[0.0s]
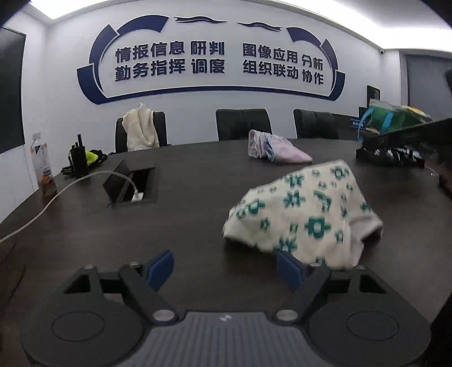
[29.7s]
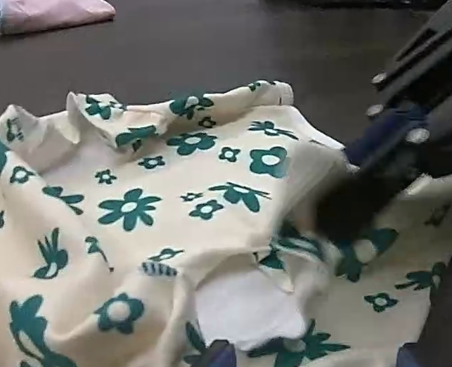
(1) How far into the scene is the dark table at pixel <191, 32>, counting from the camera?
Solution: In camera coordinates, the dark table at pixel <191, 32> has a depth of 0.61 m.
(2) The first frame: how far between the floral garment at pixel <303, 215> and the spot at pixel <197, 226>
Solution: Measured in 3D, the distance from the floral garment at pixel <303, 215> to the spot at pixel <197, 226> is 0.18 m.
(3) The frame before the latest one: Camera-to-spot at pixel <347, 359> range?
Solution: From where the picture was taken, the spot at pixel <347, 359> is about 0.04 m away.
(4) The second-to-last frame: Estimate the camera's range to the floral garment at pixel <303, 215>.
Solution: The floral garment at pixel <303, 215> sits 0.25 m from the camera.
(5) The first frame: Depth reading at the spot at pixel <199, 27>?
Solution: Relative to the camera, the spot at pixel <199, 27> sits at a depth of 2.05 m.
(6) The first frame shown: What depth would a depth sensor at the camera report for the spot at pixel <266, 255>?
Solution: The distance between the lens and the spot at pixel <266, 255> is 0.28 m.
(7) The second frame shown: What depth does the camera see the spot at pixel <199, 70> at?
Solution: The scene depth at the spot at pixel <199, 70> is 0.47 m.
